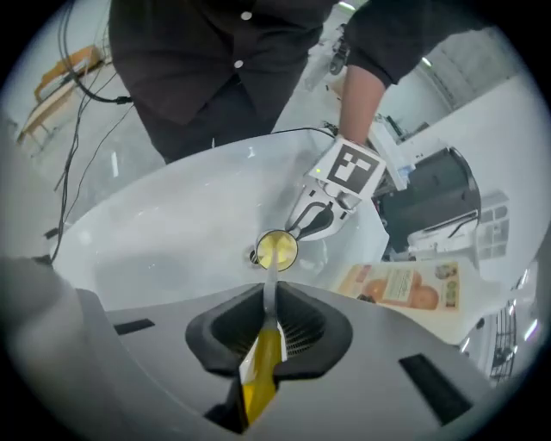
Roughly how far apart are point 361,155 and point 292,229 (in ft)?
0.556

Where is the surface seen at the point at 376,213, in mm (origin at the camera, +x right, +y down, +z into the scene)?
(317, -17, 343)

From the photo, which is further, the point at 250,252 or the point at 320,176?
the point at 250,252

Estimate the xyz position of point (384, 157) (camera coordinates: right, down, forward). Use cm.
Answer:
(59.2, -33.2, 53.7)

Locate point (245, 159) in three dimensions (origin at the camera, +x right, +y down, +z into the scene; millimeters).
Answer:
(-51, -104, 214)

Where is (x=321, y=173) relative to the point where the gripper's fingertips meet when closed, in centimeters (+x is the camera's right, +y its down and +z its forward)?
(6.8, -11.2, 5.3)

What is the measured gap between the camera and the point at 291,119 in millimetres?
1241

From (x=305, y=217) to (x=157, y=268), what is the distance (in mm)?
307

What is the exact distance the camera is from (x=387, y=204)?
33.49 inches

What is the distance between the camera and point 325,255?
0.913 feet

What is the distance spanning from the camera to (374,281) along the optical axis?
0.534 feet

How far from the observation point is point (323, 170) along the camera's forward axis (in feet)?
0.512

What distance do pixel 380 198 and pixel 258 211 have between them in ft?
3.385

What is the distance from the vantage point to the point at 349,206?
0.571 feet

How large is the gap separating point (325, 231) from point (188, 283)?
29.1cm

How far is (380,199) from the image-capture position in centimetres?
84.7

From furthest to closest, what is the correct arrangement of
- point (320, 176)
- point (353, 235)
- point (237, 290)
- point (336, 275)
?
1. point (353, 235)
2. point (336, 275)
3. point (320, 176)
4. point (237, 290)

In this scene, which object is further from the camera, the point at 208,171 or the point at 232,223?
the point at 232,223

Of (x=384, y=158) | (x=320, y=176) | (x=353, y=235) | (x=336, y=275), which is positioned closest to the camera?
(x=320, y=176)

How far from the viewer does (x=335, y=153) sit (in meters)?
0.139

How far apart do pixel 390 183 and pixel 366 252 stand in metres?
0.639

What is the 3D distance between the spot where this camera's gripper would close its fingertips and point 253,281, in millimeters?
207

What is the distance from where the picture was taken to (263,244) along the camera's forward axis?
19.5 cm

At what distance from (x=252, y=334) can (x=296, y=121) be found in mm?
1704

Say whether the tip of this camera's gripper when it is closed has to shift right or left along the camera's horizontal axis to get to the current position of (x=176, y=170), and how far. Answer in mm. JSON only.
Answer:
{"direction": "left", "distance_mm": 135}

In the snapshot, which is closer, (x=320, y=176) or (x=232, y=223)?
(x=320, y=176)

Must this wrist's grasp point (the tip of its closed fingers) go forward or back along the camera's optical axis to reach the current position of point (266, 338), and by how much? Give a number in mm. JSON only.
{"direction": "back", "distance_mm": 35}
